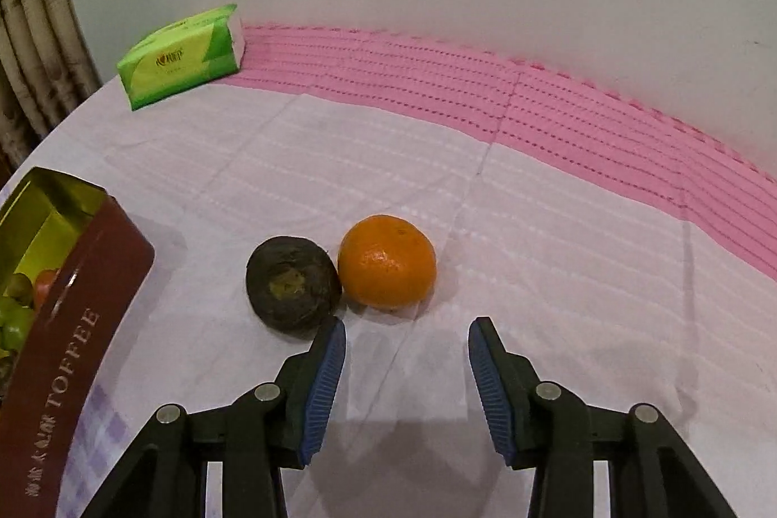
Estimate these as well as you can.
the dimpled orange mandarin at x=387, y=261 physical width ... 37 millimetres
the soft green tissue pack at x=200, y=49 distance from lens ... 255 millimetres
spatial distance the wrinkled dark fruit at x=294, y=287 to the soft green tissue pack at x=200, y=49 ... 286 millimetres
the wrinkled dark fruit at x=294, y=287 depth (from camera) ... 124 millimetres
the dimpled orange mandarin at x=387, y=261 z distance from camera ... 124 millimetres
